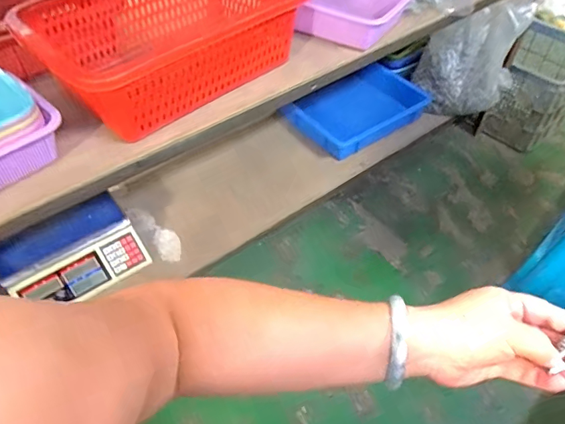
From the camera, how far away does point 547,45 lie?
5.705ft

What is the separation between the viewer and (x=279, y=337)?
32.9 centimetres

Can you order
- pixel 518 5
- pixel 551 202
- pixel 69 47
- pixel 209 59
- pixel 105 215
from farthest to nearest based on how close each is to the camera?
pixel 551 202 → pixel 518 5 → pixel 105 215 → pixel 69 47 → pixel 209 59

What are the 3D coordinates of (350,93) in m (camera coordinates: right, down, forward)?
(0.220, -0.382, 1.481)

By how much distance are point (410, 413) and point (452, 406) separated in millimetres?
100

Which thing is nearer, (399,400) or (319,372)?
(319,372)

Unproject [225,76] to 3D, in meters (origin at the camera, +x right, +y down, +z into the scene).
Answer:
(-0.103, -0.245, 0.829)

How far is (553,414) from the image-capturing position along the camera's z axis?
1.053 m

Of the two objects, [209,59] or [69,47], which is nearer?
[209,59]

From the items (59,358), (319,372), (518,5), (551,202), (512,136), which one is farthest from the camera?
(512,136)

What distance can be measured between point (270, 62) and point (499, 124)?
3.688ft

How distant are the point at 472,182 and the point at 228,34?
1.076m

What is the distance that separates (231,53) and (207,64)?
0.052 metres

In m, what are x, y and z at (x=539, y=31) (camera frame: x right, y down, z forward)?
(0.983, -0.691, 1.743)

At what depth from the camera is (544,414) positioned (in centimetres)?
105.8

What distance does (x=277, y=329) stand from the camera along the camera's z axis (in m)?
0.331

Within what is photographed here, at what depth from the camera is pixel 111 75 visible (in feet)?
2.058

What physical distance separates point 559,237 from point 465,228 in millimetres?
339

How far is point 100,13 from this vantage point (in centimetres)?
86.9

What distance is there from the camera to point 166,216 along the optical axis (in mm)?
1108

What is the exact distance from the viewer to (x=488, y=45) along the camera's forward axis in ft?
4.264

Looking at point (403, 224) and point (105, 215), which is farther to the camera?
point (403, 224)

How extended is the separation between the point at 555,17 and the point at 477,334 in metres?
2.485
